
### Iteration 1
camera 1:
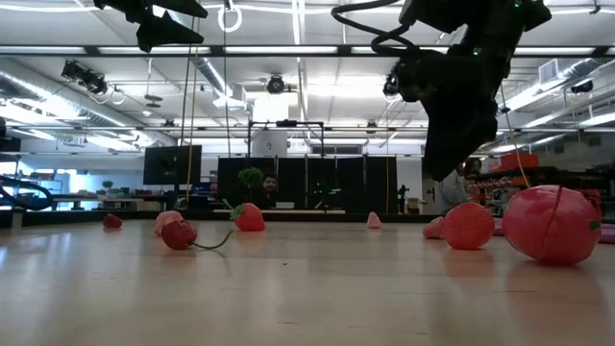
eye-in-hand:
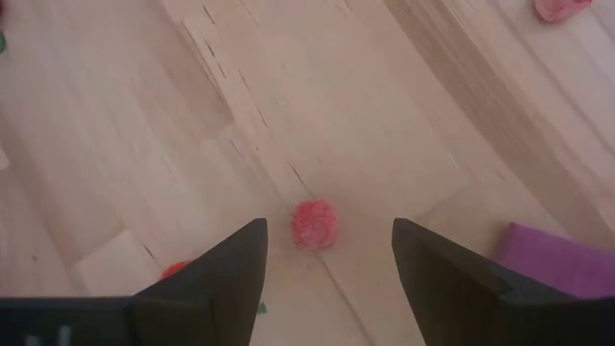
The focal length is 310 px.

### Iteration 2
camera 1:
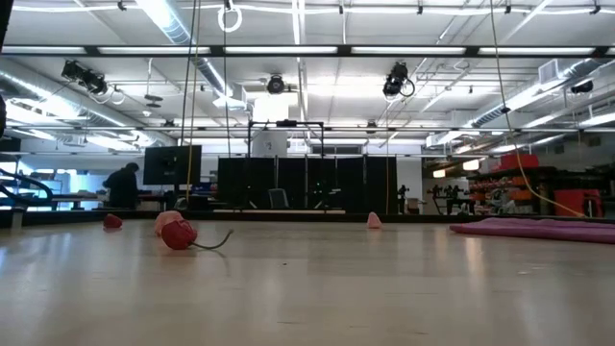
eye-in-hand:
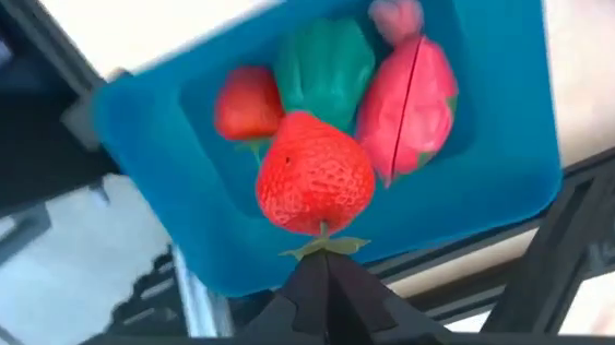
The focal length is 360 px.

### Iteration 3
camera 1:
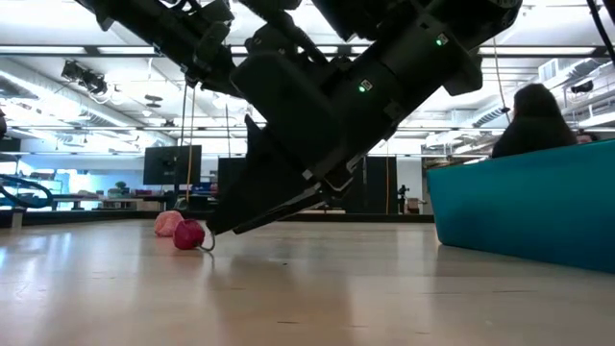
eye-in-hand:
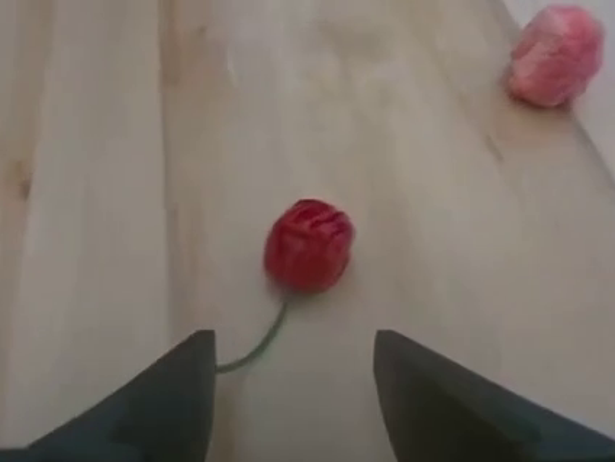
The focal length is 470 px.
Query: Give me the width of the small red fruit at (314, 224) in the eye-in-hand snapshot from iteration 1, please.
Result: 2.6 centimeters
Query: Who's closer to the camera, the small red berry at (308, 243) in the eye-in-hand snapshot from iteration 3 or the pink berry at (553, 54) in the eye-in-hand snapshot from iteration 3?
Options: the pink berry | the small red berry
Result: the small red berry
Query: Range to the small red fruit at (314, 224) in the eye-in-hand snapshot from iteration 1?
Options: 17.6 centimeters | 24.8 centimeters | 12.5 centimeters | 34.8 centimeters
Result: 17.6 centimeters
